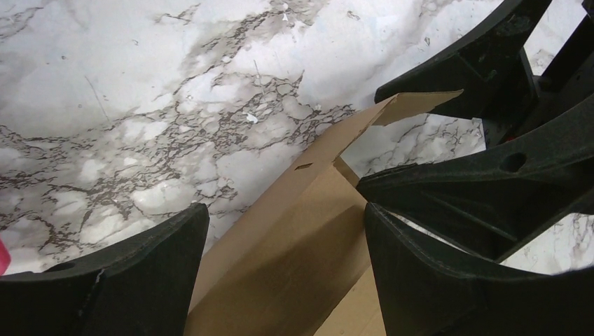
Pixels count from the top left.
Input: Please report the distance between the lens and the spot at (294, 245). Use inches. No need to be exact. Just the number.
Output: 6
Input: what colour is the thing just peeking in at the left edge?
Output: bright pinkish red
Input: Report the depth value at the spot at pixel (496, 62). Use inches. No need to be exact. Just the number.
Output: 7
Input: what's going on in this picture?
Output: black gripper fingers are around a folded box with an open flap, on a marbled surface, with another black slotted object at the right.
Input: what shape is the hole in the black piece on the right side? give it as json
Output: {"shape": "round"}
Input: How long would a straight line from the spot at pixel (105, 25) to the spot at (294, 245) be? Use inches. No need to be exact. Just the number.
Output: 8
